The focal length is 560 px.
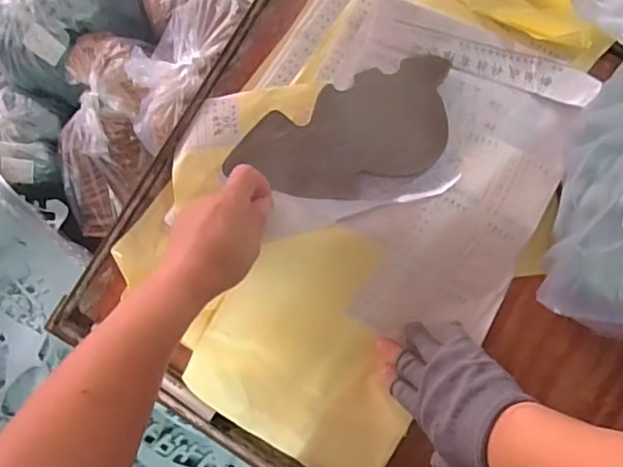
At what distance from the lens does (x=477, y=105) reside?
513 mm

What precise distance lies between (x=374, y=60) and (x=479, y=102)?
4.04 inches

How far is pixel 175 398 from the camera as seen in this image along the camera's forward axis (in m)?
0.527

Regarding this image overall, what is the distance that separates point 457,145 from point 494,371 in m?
0.205

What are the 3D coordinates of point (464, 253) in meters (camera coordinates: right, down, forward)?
(0.133, 0.017, 0.489)

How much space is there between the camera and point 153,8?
3.479ft

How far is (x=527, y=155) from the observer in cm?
49.7

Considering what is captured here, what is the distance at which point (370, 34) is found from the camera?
51.1 cm

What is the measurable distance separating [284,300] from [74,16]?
837 millimetres

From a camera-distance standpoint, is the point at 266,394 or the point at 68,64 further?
the point at 68,64

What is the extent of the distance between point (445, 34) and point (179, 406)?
418 mm

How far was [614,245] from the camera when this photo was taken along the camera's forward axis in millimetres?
335

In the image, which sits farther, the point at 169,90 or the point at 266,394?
the point at 169,90

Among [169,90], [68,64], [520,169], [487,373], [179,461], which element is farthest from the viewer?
[68,64]

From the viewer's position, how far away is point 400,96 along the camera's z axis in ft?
1.626

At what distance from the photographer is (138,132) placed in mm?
858

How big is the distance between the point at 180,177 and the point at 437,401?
298mm

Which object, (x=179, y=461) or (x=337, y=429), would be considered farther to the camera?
(x=179, y=461)

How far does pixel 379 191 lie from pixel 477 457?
231 mm

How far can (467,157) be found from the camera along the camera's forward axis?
0.493 meters

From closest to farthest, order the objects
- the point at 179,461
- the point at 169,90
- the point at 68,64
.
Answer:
the point at 169,90, the point at 179,461, the point at 68,64

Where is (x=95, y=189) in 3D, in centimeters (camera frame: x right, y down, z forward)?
(-44.2, -9.0, 114.3)

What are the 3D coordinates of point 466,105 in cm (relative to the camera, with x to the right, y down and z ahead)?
(14.0, -11.6, 51.3)
